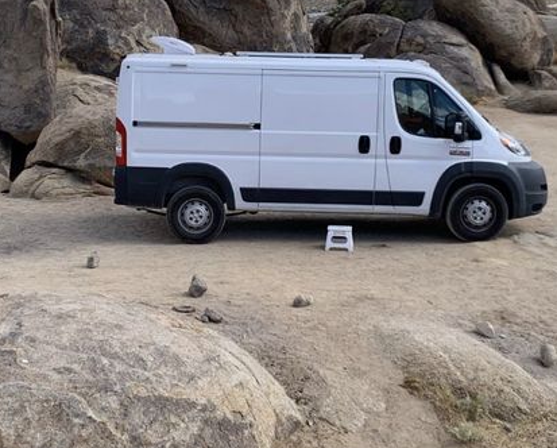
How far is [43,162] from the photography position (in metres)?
16.3

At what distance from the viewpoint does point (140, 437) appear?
6351 mm

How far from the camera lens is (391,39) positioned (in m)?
26.0

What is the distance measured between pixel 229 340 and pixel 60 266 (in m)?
3.96

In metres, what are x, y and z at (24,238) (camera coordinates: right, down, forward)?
(-3.06, 0.17, 13.11)

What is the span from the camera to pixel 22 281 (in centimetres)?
1073

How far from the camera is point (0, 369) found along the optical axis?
6.45 meters

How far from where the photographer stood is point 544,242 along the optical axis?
13089 millimetres

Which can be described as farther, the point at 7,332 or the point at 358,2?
the point at 358,2

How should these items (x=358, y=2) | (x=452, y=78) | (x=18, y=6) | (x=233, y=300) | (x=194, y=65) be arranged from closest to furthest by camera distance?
(x=233, y=300) → (x=194, y=65) → (x=18, y=6) → (x=452, y=78) → (x=358, y=2)

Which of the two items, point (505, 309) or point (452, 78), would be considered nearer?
point (505, 309)

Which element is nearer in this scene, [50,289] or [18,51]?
[50,289]

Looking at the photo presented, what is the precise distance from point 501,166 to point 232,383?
22.4 ft

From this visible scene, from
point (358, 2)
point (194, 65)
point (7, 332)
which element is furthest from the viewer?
point (358, 2)

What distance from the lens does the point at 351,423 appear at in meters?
8.00

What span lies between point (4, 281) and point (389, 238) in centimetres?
481

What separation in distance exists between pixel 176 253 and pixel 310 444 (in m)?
5.05

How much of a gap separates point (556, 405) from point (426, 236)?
5009 mm

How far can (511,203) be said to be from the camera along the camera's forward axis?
13159 millimetres

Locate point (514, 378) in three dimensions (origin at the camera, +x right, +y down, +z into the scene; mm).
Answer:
(1861, 1219, 8763)

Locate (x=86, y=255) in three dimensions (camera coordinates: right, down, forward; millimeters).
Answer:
(-2132, 353, 12111)

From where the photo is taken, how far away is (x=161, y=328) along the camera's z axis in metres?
7.44

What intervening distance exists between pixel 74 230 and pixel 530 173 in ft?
18.5
